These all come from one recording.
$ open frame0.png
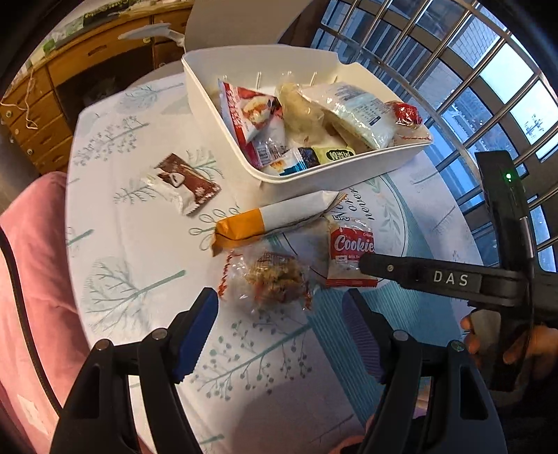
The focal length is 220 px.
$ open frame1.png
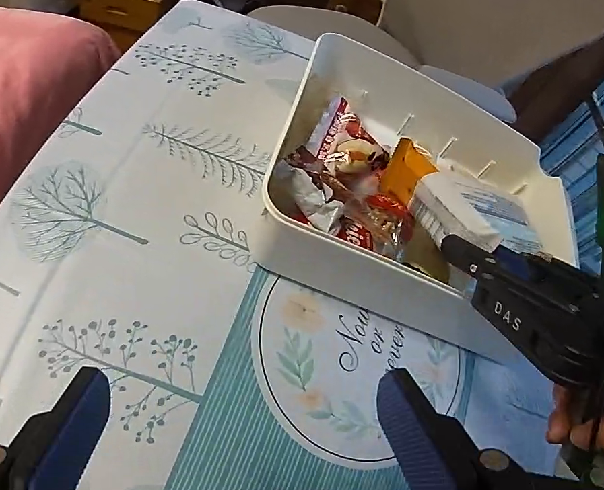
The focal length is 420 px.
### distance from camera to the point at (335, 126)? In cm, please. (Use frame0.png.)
Approximately 28.6 cm.

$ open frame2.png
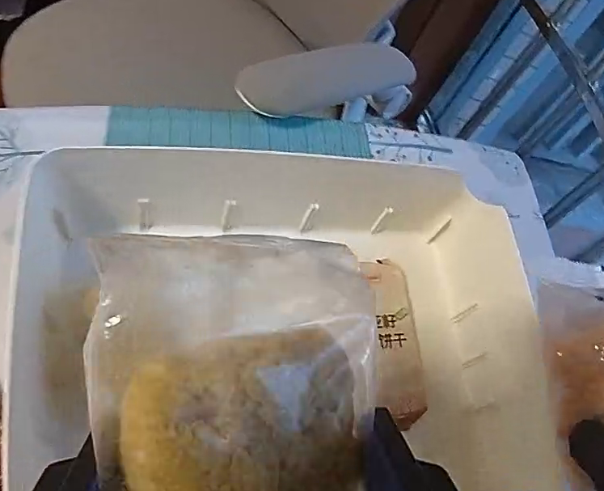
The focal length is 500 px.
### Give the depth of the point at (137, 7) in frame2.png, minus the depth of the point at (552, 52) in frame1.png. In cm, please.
14.0 cm.

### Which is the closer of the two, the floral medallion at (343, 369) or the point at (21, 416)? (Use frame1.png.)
The point at (21, 416).

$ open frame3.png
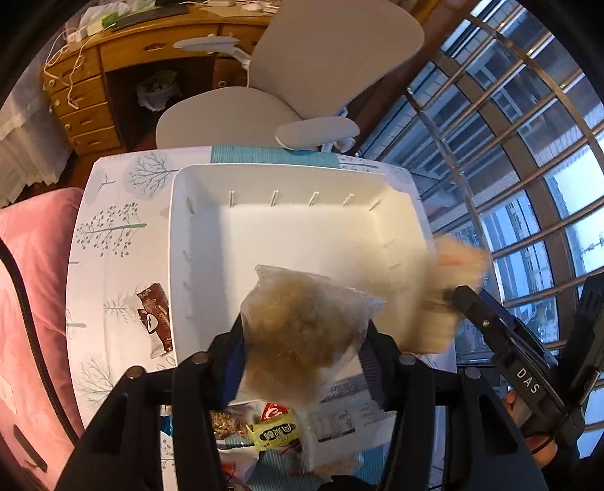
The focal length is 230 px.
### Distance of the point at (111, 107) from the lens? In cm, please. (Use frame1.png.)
Approximately 36.7 cm.

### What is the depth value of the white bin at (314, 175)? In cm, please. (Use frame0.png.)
Approximately 15.8 cm.

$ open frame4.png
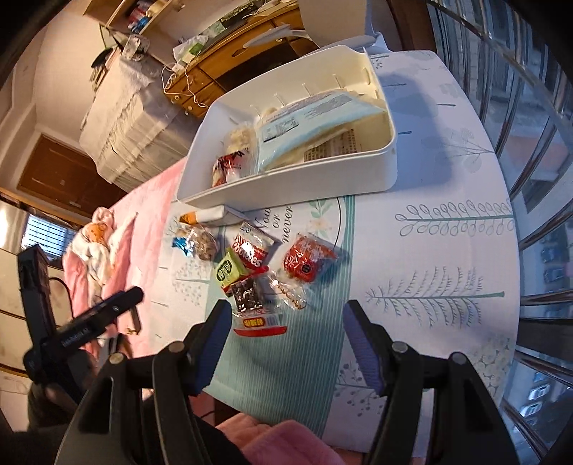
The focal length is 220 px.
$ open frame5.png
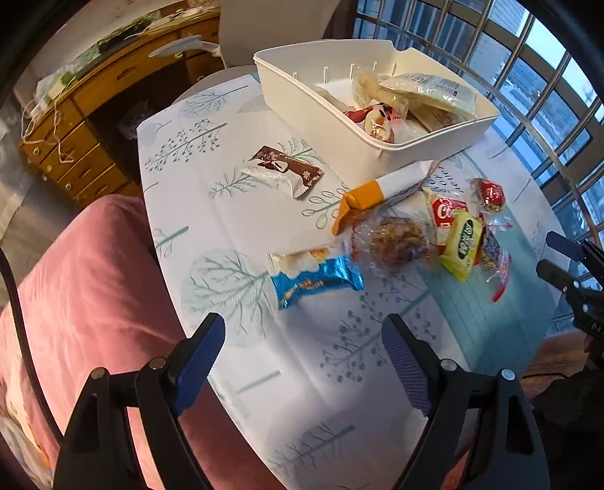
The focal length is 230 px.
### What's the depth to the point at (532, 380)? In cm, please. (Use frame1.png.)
Approximately 39.0 cm.

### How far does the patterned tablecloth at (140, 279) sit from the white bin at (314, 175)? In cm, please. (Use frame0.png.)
Approximately 18.5 cm.

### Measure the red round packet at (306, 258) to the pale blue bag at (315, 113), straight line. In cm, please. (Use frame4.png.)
Approximately 15.8 cm.

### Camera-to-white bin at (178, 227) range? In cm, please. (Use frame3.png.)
Approximately 22.8 cm.

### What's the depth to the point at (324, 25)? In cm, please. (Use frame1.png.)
Approximately 88.9 cm.

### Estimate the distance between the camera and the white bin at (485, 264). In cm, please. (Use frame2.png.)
Approximately 35.8 cm.

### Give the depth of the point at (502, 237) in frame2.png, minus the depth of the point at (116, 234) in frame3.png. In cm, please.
8.5 cm.

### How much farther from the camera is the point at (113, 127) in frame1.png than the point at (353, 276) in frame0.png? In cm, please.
13.9 cm.

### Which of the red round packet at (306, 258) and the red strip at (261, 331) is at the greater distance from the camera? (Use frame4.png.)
The red strip.

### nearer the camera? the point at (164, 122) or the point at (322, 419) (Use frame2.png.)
The point at (322, 419).

